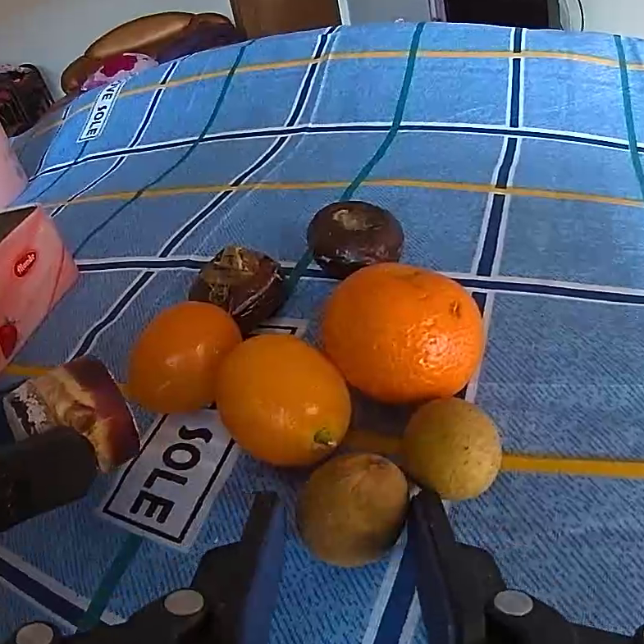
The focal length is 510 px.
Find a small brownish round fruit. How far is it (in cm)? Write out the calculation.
Position in the image: (353, 507)
Edges: (349, 566), (354, 453)
Size in pixels = √((354 - 349)² + (566 - 453)²) = 113 px
Physical size ≈ 2.7 cm
Distance = focal length × physical size / size in pixels = 510 × 2.7 / 113 = 12.2 cm
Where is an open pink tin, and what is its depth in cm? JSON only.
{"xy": [9, 292], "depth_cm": 20.5}
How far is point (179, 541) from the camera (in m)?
0.133
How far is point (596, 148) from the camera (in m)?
0.258
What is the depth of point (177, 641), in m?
0.068
